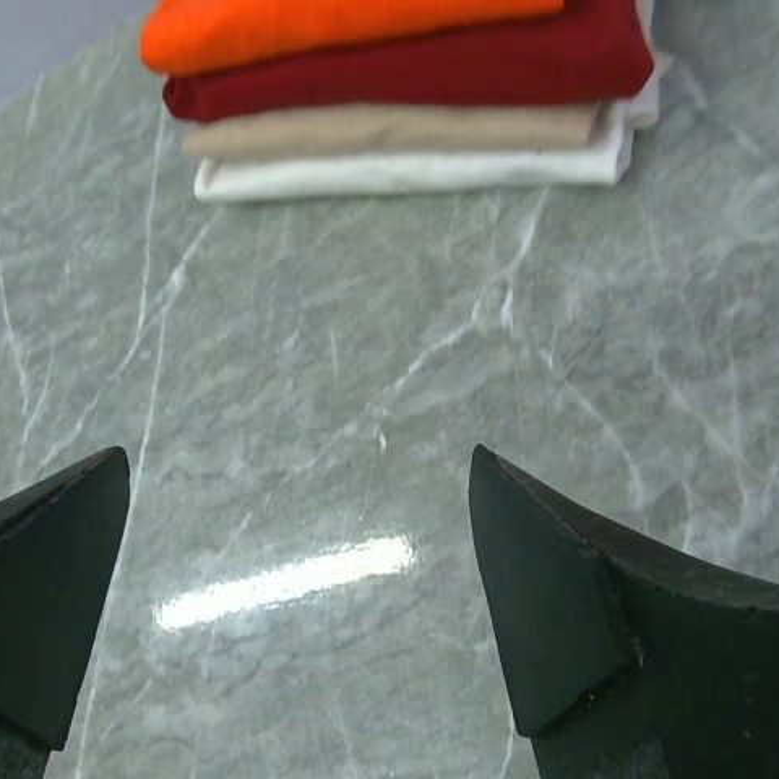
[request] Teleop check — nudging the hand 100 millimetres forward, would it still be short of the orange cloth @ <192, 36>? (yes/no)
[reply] yes
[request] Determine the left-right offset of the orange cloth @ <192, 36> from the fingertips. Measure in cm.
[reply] left by 6.0 centimetres
